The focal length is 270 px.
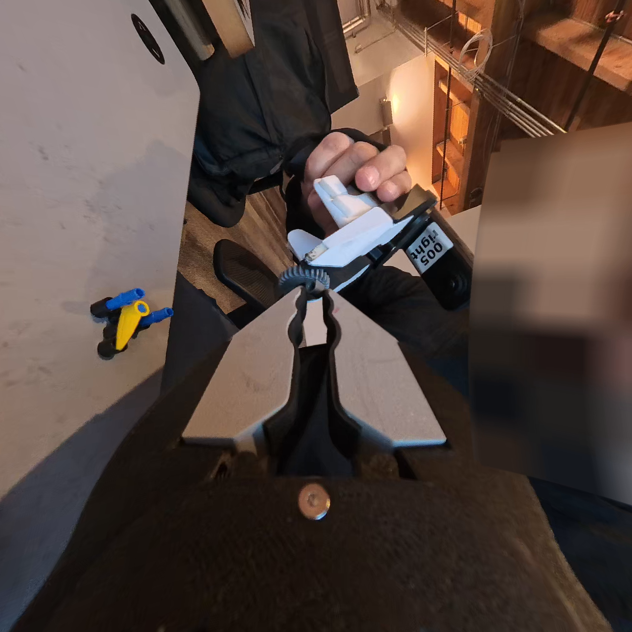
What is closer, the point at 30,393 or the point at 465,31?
the point at 30,393

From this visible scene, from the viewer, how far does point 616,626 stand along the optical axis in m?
0.195

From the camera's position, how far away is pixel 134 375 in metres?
0.125

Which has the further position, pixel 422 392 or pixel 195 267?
pixel 195 267

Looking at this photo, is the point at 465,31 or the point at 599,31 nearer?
the point at 599,31

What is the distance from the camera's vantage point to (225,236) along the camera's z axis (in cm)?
176.3

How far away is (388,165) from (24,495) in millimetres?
248

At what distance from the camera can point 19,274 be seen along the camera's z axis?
0.317 feet

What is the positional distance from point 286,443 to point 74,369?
0.203 meters

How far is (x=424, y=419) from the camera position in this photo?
0.069 metres

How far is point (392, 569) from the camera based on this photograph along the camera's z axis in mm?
42

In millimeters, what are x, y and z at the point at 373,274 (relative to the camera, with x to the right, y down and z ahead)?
(102, -74, 473)

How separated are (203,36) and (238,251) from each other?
0.284 m

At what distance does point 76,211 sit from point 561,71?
15.278ft

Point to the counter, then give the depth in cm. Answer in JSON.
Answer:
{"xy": [85, 178], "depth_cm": 13.5}

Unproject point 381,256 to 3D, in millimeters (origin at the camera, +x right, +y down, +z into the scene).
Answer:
(57, -52, 230)

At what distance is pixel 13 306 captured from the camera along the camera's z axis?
9.2cm

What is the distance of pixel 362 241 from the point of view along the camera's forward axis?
153 mm
